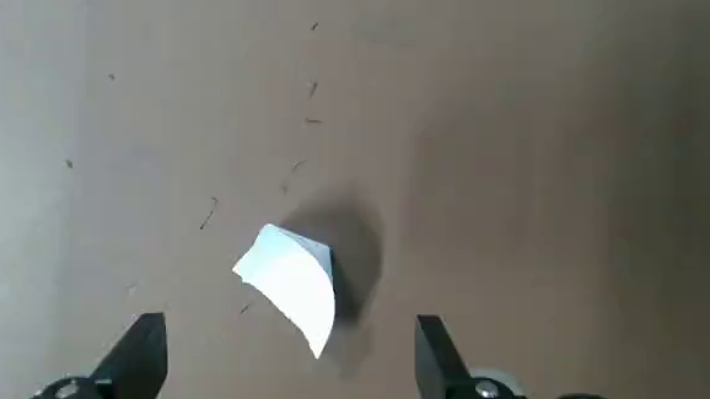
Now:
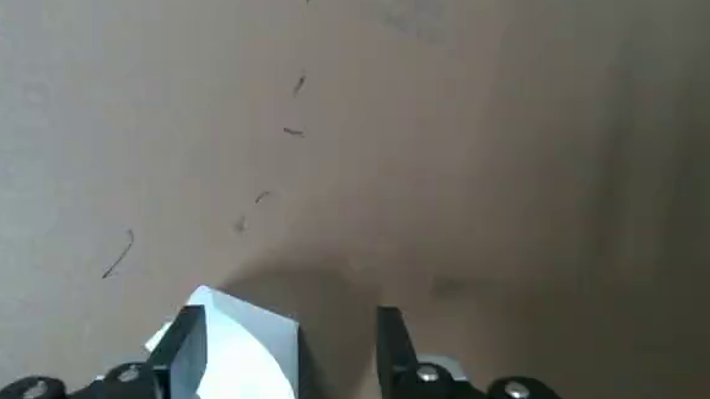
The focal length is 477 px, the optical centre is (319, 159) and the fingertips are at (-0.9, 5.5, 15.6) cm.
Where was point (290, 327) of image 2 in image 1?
[325, 250]
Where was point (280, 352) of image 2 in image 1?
[320, 260]
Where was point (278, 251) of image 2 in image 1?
[311, 200]
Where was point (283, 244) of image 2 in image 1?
[314, 195]
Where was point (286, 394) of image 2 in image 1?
[328, 290]
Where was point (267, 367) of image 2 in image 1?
[315, 271]
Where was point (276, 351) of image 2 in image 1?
[317, 259]
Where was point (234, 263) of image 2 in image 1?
[283, 211]
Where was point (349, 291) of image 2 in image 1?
[362, 224]
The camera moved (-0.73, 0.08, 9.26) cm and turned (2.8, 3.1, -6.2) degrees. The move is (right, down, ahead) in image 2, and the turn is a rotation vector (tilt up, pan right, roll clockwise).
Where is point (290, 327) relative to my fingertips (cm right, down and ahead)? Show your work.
In image 1: (325, 250)
Lens distortion: small
Without the rotation = (325, 250) rotated by (-2.8, -3.1, 6.2) degrees = (288, 273)
Parallax in y = 273 − 327 = -54 px
Pixels from centre = 273 − 159 = 114 px
Depth = (focal length × move down − pixels from centre × move ahead) ÷ parallax = (477 × 0.08 − 114 × 9.26) ÷ (-54) = (38.16 − 1055.64) ÷ (-54) = -1017.48 ÷ (-54) = 18.8 cm
Right of the camera = (x − centre x) × depth ÷ focal length = (290 − 319) × 18.8 ÷ 477 = -1.1 cm
Down from the camera = (y − centre y) × depth ÷ focal length = (327 − 159) × 18.8 ÷ 477 = 6.6 cm
Offset = (right, down, depth) − fingertips = (-1.1, 6.6, 18.8) − (-0.9, 5.5, 15.6) = (-0.2, 1.1, 3.2) cm
Between the fingers? no
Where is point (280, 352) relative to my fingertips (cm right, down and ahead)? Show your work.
In image 1: (320, 260)
Lens distortion: small
Without the rotation = (320, 260) rotated by (-2.8, -3.1, 6.2) degrees = (282, 283)
Parallax in y = 283 − 352 = -69 px
Pixels from centre = 283 − 159 = 124 px
Depth = (focal length × move down − pixels from centre × move ahead) ÷ parallax = (477 × 0.08 − 124 × 9.26) ÷ (-69) = (38.16 − 1148.24) ÷ (-69) = -1110.08 ÷ (-69) = 16.1 cm
Right of the camera = (x − centre x) × depth ÷ focal length = (280 − 319) × 16.1 ÷ 477 = -1.3 cm
Down from the camera = (y − centre y) × depth ÷ focal length = (352 − 159) × 16.1 ÷ 477 = 6.5 cm
Offset = (right, down, depth) − fingertips = (-1.3, 6.5, 16.1) − (-0.9, 5.5, 15.6) = (-0.4, 1.0, 0.5) cm
Between the fingers? maybe
